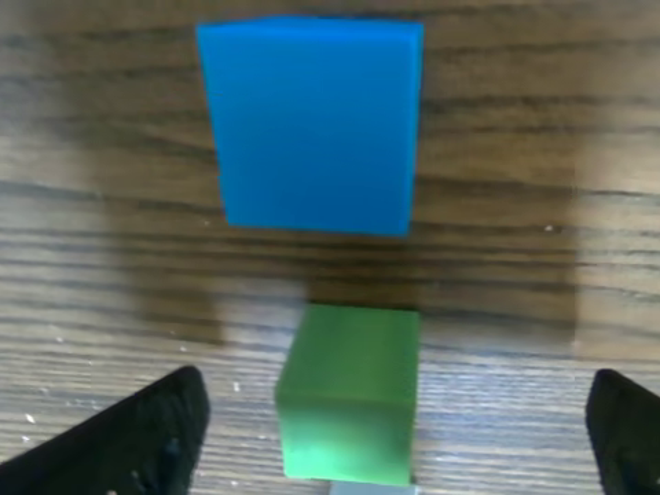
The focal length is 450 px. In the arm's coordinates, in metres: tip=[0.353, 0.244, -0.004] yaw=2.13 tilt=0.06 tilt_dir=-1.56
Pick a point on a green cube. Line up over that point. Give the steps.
Green cube: at (351, 392)
Spot straight below the gripper: (398, 390)
Error right in the image ≈ -0.008 m
Error up in the image ≈ 0.011 m
Image right, in the arm's axes = (cos(yaw), sin(yaw)) = (cos(2.13), sin(2.13)) = (-0.531, 0.848)
Image up, in the arm's axes = (-sin(yaw), cos(yaw)) = (-0.848, -0.531)
Move = error right · image right + error up · image up = -0.008 · (-0.531, 0.848) + 0.011 · (-0.848, -0.531) = (-0.005, -0.013) m
Goal = tip + move = (0.353, 0.244) + (-0.005, -0.013) = (0.348, 0.231) m
Length of the move = √((-0.005)² + (-0.013)²) = 0.014 m
Lined up already (within 0.02 m)? 0.014 < 0.02, so yes
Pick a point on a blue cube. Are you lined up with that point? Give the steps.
Blue cube: at (314, 125)
Spot straight below the gripper: (398, 390)
Error right in the image ≈ -0.012 m
Error up in the image ≈ 0.060 m
Image right, in the arm's axes = (cos(yaw), sin(yaw)) = (cos(2.13), sin(2.13)) = (-0.531, 0.848)
Image up, in the arm's axes = (-sin(yaw), cos(yaw)) = (-0.848, -0.531)
Move = error right · image right + error up · image up = -0.012 · (-0.531, 0.848) + 0.060 · (-0.848, -0.531) = (-0.045, -0.042) m
Goal = tip + move = (0.353, 0.244) + (-0.045, -0.042) = (0.308, 0.202) m
Length of the move = √((-0.045)² + (-0.042)²) = 0.062 m
Lined up (within 0.02 m)? 0.062 ≥ 0.02, so no
